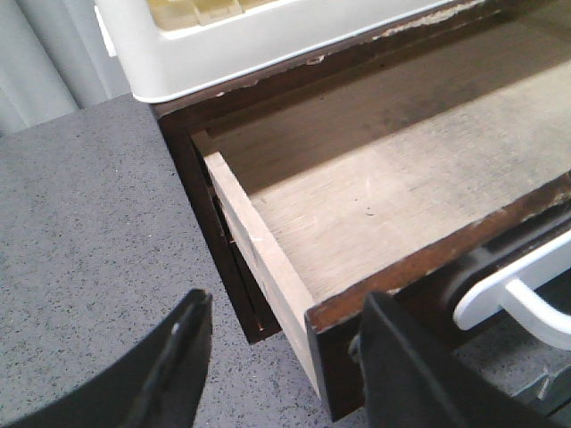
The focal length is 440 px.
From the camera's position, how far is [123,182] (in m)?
0.530

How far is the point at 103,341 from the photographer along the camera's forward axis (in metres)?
0.370

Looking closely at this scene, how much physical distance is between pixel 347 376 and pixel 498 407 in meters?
0.100

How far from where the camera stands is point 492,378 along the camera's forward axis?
295 millimetres

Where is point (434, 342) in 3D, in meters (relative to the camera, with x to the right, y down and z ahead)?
(0.029, 0.029, 0.088)

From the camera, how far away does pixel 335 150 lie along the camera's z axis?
0.303 m

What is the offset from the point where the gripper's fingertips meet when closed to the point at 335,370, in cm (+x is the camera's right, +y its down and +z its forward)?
(1.8, 2.8, 3.8)

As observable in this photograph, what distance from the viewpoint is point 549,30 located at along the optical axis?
0.367m

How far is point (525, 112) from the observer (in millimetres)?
310

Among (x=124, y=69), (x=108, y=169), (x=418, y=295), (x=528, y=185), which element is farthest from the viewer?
(x=108, y=169)

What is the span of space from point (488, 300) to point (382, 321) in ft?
0.293

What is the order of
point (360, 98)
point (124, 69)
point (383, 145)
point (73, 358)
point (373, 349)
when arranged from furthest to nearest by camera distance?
point (73, 358)
point (360, 98)
point (383, 145)
point (124, 69)
point (373, 349)

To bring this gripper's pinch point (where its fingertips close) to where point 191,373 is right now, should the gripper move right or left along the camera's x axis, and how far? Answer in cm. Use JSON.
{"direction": "left", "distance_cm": 1.9}

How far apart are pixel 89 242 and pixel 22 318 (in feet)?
0.306

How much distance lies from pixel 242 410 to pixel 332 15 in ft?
0.861

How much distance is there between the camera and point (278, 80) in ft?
0.725

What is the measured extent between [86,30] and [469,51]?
0.522 metres

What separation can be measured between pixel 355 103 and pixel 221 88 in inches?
5.68

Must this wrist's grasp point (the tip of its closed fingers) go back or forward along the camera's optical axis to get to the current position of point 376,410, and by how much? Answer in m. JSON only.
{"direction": "back", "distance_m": 0.017}

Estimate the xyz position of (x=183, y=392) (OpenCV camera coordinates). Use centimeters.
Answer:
(-2.0, 3.9, 8.8)

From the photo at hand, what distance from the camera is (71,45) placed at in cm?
63.9

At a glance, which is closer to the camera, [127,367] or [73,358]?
[127,367]

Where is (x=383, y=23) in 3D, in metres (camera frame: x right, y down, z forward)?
(0.052, -0.092, 0.235)

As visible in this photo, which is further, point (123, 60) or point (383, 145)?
point (383, 145)

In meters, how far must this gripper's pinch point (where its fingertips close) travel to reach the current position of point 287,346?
0.238

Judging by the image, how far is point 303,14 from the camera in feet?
0.707
